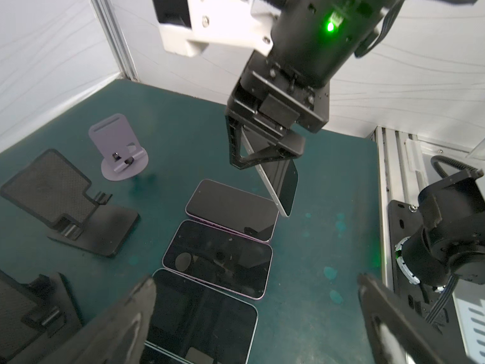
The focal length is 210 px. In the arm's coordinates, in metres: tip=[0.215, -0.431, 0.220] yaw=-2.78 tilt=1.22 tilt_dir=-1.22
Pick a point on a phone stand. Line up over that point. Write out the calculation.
Phone stand: at (112, 135)
Where the gripper would land: (248, 345)
Gap right in the picture ≈ -0.225 m
Gap up in the picture ≈ 0.245 m
Picture right, in the arm's axes = (cos(yaw), sin(yaw)) = (cos(-2.78), sin(-2.78)) = (-0.935, -0.354)
Picture up, in the arm's axes = (-sin(yaw), cos(yaw)) = (0.354, -0.935)
Move = gap right · picture right + gap up · picture up = -0.225 · (-0.935, -0.354) + 0.245 · (0.354, -0.935) = (0.297, -0.149) m
Goal = tip + move = (0.215, -0.431) + (0.297, -0.149) = (0.512, -0.580) m
Length of the move = √(0.297² + (-0.149)²) = 0.332 m
Already lined up (within 0.02 m)? 0.332 ≥ 0.02, so no
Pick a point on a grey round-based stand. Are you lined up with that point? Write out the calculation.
Grey round-based stand: at (133, 169)
Where the gripper would land: (248, 345)
Gap right in the picture ≈ -0.220 m
Gap up in the picture ≈ 0.247 m
Picture right, in the arm's axes = (cos(yaw), sin(yaw)) = (cos(-2.78), sin(-2.78)) = (-0.935, -0.354)
Picture up, in the arm's axes = (-sin(yaw), cos(yaw)) = (0.354, -0.935)
Move = gap right · picture right + gap up · picture up = -0.220 · (-0.935, -0.354) + 0.247 · (0.354, -0.935) = (0.293, -0.153) m
Goal = tip + move = (0.215, -0.431) + (0.293, -0.153) = (0.508, -0.584) m
Length of the move = √(0.293² + (-0.153)²) = 0.331 m
Lined up (within 0.02 m)? 0.331 ≥ 0.02, so no
